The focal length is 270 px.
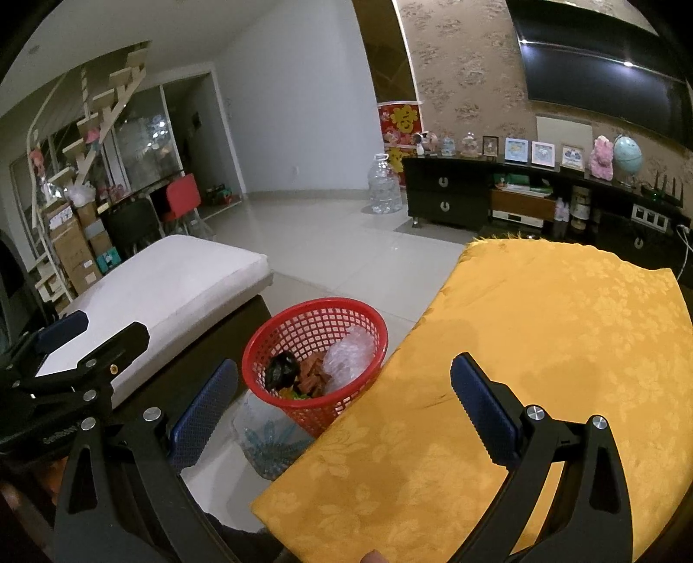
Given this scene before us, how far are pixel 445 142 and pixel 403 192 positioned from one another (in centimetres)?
68.9

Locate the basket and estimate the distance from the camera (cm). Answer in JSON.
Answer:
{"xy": [316, 414], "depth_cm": 29.1}

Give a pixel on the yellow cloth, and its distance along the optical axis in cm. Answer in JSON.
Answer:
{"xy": [542, 347], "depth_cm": 27.2}

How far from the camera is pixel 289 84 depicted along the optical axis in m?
2.00

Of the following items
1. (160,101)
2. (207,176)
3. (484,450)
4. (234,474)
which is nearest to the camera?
(484,450)

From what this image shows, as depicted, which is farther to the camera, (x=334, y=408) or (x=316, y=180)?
(x=316, y=180)

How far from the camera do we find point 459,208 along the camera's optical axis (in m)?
1.29

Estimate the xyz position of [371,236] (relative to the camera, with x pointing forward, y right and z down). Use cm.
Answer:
(156.9, 16.3, -28.5)

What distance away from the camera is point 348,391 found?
0.901 ft

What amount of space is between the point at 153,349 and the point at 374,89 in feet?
6.67

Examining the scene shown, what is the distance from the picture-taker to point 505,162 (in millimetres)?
1015

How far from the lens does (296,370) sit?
1.223 feet

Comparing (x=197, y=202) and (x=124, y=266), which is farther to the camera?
(x=197, y=202)

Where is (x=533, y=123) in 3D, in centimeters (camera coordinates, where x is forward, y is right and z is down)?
(104.1, 109.6, -93.7)

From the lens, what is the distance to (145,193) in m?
1.73

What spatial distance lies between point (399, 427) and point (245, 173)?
12.357 ft

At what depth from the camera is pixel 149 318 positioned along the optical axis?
0.46 meters

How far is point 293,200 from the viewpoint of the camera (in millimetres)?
2716

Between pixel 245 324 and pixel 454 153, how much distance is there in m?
1.31

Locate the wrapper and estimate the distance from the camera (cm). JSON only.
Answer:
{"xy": [349, 357], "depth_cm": 36.2}
